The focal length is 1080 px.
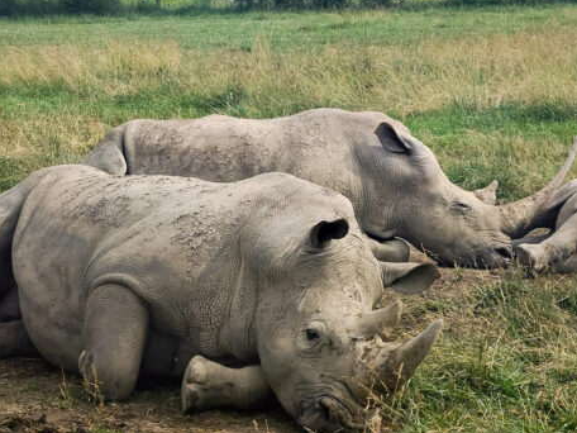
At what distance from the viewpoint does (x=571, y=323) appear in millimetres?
6079

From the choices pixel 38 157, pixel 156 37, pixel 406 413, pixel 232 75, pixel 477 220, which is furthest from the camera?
pixel 156 37

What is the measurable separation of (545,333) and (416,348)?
6.38ft

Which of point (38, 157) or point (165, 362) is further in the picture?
point (38, 157)

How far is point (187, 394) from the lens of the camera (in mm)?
4569

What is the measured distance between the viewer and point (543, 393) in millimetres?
4766

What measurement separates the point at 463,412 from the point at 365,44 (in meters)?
13.1

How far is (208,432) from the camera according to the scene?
4.37 m

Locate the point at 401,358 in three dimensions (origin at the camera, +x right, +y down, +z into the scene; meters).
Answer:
(0.44, 0.55, 4.19)

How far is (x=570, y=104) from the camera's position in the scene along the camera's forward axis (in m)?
12.3

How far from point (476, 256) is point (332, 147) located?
1281mm

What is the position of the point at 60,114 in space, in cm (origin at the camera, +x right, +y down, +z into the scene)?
(-264, -118, 1250)

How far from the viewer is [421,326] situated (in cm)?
615

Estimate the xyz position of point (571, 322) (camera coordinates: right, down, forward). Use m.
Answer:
(1.59, 0.60, 6.09)

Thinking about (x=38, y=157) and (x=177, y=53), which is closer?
(x=38, y=157)

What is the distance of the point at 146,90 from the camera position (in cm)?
1397

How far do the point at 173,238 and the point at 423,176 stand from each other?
3013 mm

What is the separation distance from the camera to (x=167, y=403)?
4.88 metres

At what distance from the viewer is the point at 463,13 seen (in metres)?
25.5

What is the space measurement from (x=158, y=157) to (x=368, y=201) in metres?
1.53

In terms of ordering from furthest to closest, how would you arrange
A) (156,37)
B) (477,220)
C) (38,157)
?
(156,37) > (38,157) > (477,220)

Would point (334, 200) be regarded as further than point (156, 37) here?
No

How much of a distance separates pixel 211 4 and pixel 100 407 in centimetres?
3072
